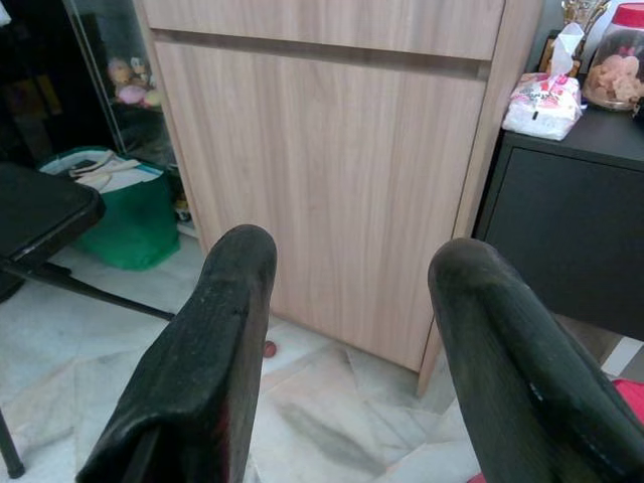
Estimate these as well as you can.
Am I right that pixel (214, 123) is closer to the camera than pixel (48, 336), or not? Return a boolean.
True

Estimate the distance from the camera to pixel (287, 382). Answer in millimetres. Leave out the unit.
921

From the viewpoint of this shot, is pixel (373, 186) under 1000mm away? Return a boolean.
True

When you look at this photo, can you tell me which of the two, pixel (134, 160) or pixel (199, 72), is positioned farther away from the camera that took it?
pixel (134, 160)

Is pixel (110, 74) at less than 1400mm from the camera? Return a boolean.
True

